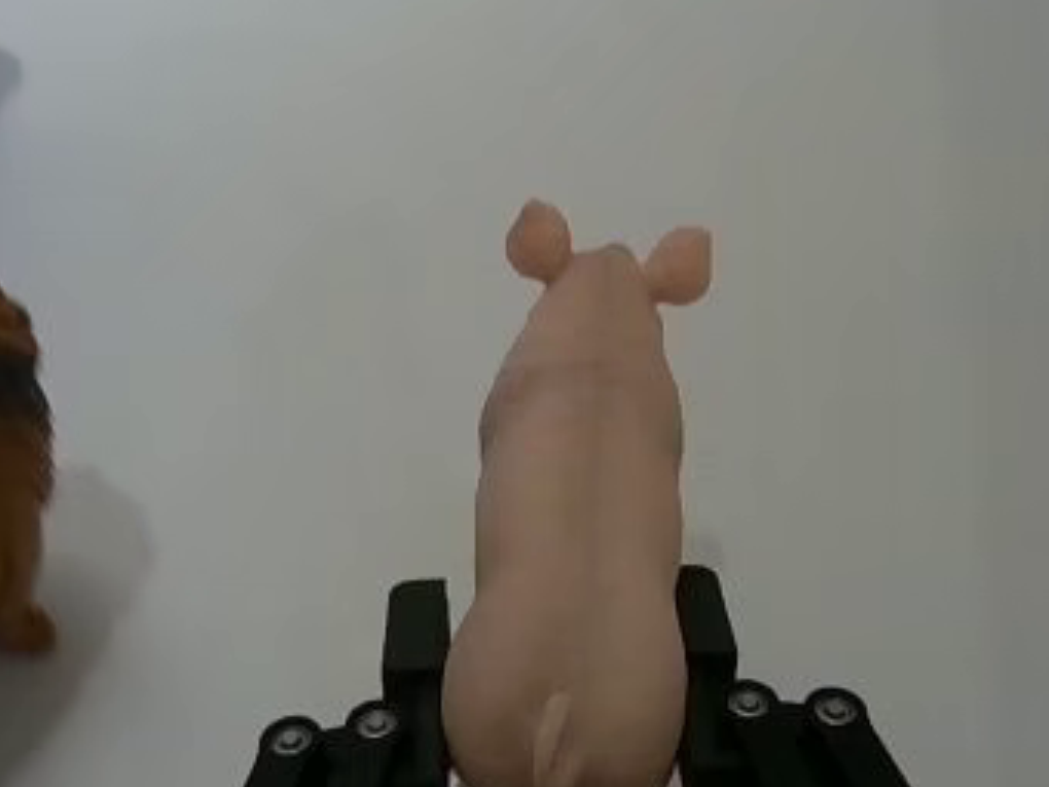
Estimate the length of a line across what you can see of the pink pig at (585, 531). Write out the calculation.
True size ~ 2.7 cm
Edge pixels: (476, 517), (681, 545)
Size in the image = sqrt((681 - 476)**2 + (545 - 517)**2) = 207 px
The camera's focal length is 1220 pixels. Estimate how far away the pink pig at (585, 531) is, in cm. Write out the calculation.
Depth = focal length * true size / size in the image = 1220 * 2.7 / 207 = 15.9 cm
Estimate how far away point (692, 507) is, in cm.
24.3
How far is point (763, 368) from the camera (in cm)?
27.0
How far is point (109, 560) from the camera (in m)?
0.225
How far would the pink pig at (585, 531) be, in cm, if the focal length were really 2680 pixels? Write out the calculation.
Depth = focal length * true size / size in the image = 2680 * 2.7 / 207 = 35.0 cm
